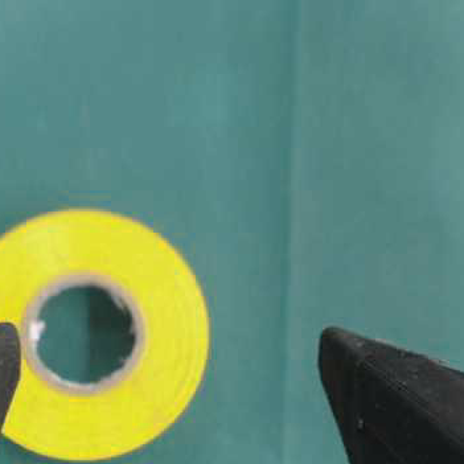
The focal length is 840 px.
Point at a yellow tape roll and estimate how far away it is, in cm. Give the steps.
Pixel: (56, 251)
Edges: (32, 219), (142, 443)
Apparent size = sqrt((142 - 32)^2 + (443 - 219)^2) = 250 px
Actual size: about 7.5 cm
Distance from the camera = focal length * actual size / apparent size = 840 * 7.5 / 250 = 25.2 cm
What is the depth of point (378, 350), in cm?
14.2
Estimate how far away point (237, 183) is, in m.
0.276
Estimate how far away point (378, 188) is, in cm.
27.9
